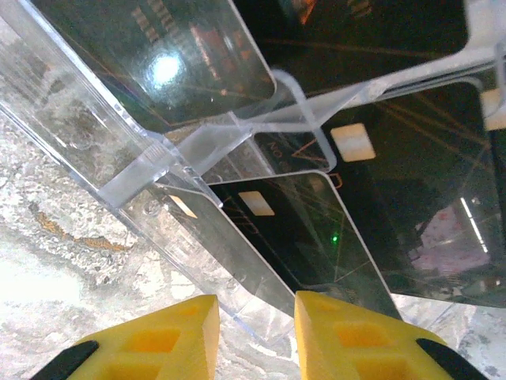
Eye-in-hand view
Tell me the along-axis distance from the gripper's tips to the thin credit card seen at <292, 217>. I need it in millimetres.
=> 13 mm
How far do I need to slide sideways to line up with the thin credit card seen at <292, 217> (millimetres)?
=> right 11 mm
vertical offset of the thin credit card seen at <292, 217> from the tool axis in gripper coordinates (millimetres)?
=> up 24 mm
